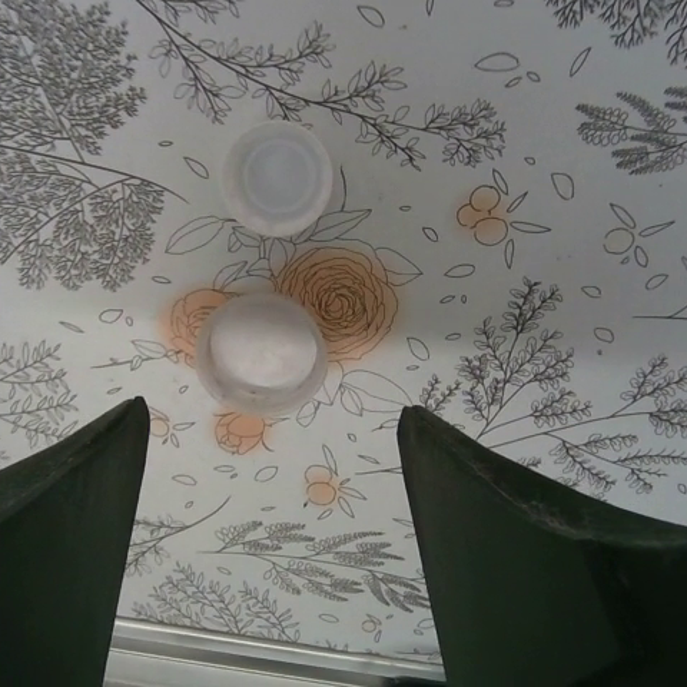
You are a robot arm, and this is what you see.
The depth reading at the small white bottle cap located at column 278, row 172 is 15.7 centimeters.
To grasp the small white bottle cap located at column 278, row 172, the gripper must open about 3.2 centimeters.
